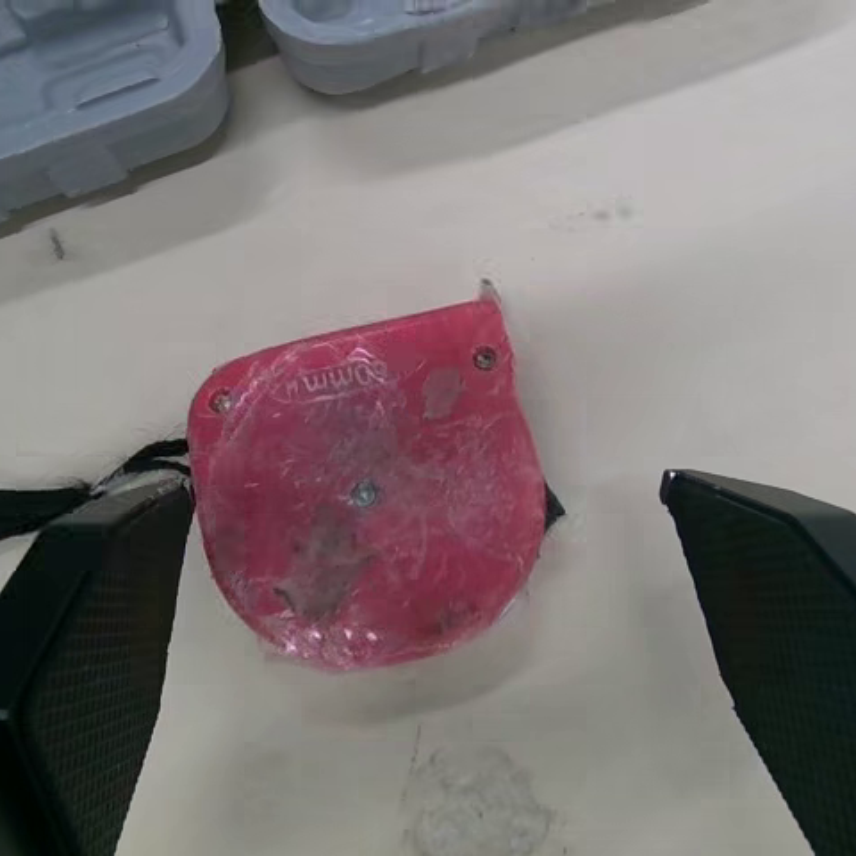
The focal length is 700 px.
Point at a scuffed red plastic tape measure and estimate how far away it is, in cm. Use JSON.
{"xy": [371, 498], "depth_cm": 10.9}
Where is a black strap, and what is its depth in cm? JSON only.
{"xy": [8, 512], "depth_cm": 12.7}
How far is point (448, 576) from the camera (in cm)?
10.7
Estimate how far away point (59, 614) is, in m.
0.062
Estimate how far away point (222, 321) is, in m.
0.139
